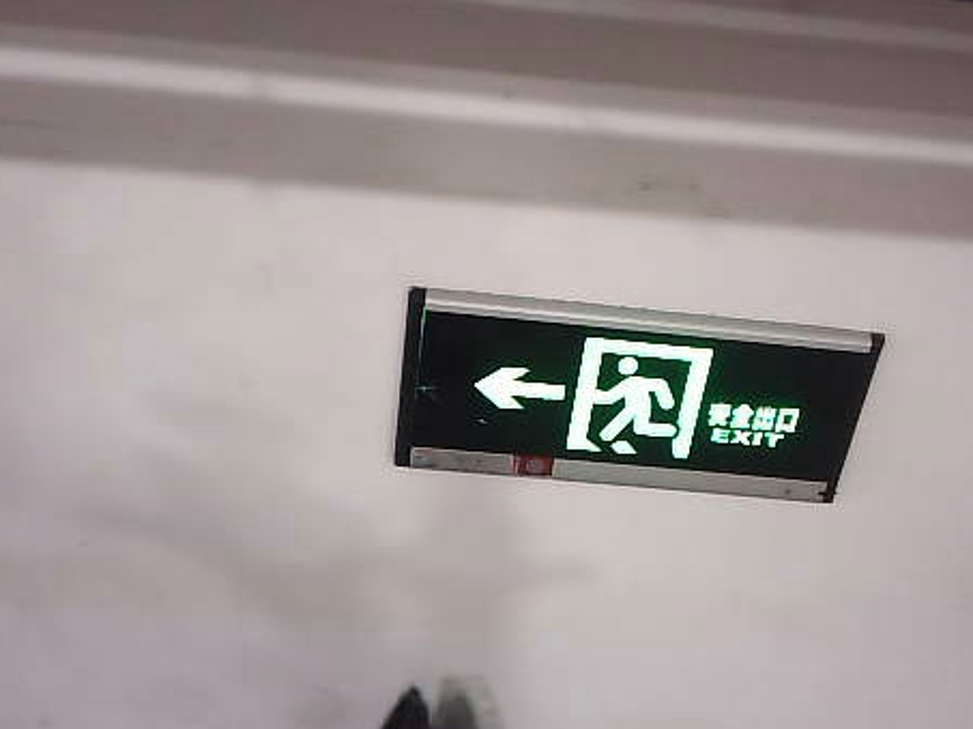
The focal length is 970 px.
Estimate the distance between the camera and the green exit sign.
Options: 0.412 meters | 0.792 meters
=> 0.792 meters
